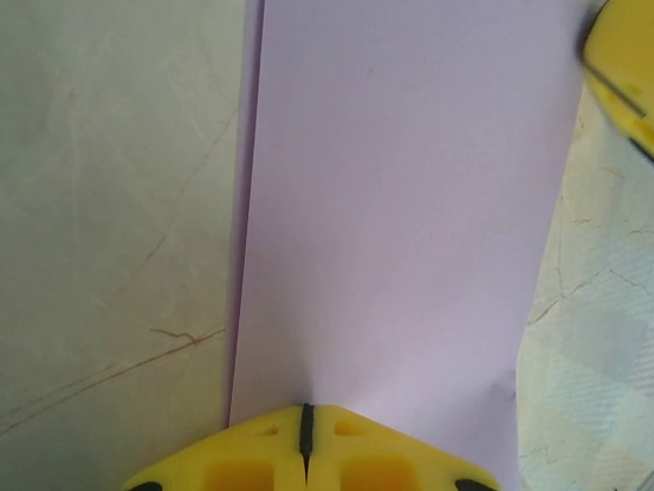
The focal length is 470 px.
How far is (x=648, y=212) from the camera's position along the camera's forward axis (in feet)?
0.52

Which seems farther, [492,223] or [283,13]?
[492,223]

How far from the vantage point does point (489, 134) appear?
0.09 metres

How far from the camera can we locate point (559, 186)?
4.35 inches

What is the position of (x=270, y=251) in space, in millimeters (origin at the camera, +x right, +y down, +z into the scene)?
(-8, 1, 63)

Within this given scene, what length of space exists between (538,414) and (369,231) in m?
0.12

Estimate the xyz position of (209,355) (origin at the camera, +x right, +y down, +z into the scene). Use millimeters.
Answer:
(-16, 15, 62)

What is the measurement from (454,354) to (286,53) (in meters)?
0.08

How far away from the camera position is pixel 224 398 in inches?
2.62

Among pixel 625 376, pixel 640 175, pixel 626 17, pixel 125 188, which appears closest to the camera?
pixel 125 188

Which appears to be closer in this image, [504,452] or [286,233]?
[286,233]

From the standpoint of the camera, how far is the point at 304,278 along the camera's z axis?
6.8 centimetres

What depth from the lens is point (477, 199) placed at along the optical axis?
0.09 metres

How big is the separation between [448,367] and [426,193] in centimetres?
4.5

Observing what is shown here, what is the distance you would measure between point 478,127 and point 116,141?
61mm

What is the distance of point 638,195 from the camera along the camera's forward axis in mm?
146

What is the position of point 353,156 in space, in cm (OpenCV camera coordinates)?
(0.4, -1.3, 6.7)

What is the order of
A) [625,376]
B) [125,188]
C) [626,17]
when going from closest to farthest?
[125,188] < [626,17] < [625,376]

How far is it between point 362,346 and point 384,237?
0.02 m

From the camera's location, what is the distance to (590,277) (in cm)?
14.1

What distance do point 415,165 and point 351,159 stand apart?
0.01 meters

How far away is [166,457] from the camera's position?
63 mm

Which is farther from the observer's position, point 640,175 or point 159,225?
point 640,175
